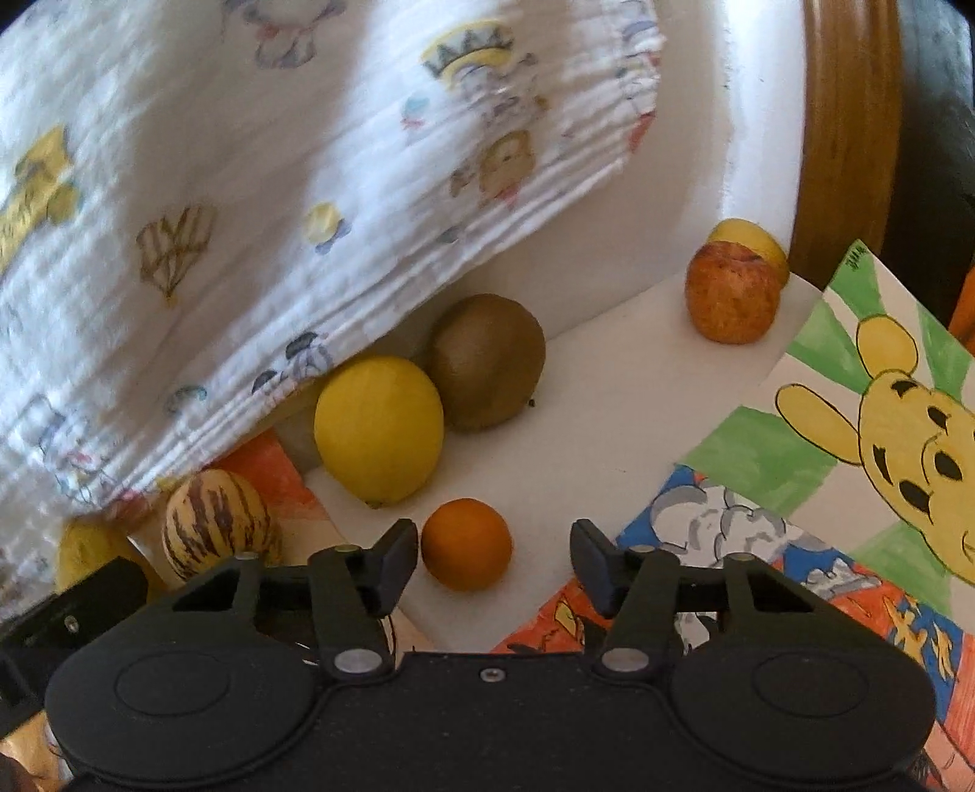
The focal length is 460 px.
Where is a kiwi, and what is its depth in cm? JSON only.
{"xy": [487, 361], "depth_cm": 19.7}
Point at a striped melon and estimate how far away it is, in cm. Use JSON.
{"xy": [216, 524], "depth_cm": 13.6}
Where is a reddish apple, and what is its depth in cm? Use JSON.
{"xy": [731, 293], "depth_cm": 22.8}
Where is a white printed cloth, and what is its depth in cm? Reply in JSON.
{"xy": [244, 214], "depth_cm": 12.4}
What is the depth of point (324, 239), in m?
0.146
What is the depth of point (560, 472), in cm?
20.1
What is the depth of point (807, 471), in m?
0.176
